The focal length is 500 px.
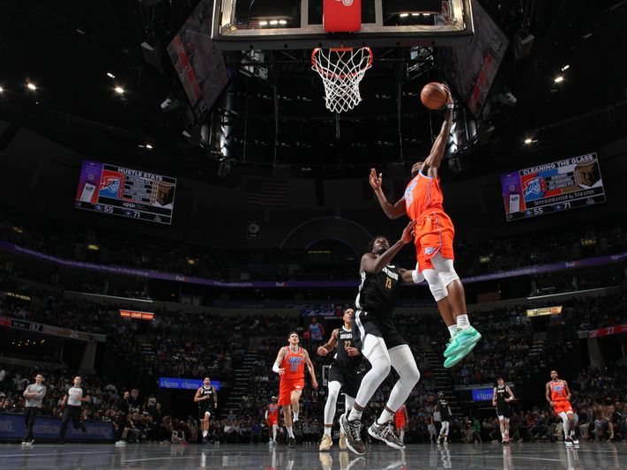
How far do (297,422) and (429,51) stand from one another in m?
15.8

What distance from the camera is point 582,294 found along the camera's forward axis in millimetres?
30992

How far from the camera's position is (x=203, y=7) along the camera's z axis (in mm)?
14299

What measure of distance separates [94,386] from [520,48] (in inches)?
883

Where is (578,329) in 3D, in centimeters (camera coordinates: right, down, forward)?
(1445, 514, 2695)

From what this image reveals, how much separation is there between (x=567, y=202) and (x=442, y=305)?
87.0 ft

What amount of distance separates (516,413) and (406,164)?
1361 cm

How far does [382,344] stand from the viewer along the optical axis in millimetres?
6161

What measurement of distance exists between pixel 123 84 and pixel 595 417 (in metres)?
23.6

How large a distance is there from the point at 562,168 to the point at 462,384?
1362 centimetres

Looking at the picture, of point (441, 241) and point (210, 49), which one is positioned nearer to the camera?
point (441, 241)

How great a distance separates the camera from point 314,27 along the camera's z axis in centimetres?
749

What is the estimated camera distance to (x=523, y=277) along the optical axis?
3444 cm

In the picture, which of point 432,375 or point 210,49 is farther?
point 432,375

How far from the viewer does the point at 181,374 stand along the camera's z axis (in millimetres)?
26692

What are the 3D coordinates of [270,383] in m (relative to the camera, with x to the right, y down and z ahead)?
(-2.25, 7.76, 26.34)

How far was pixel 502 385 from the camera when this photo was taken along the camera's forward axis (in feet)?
49.6

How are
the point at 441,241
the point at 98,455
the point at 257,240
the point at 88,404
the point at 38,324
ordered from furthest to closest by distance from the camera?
1. the point at 257,240
2. the point at 38,324
3. the point at 88,404
4. the point at 98,455
5. the point at 441,241

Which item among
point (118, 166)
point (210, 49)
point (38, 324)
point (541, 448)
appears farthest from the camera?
point (118, 166)

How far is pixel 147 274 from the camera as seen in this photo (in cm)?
3378

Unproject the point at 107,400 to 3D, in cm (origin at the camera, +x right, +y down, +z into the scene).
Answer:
(-925, 744, 2275)

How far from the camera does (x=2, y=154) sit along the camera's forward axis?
30.1 metres

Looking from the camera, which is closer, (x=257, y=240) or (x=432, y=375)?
(x=432, y=375)
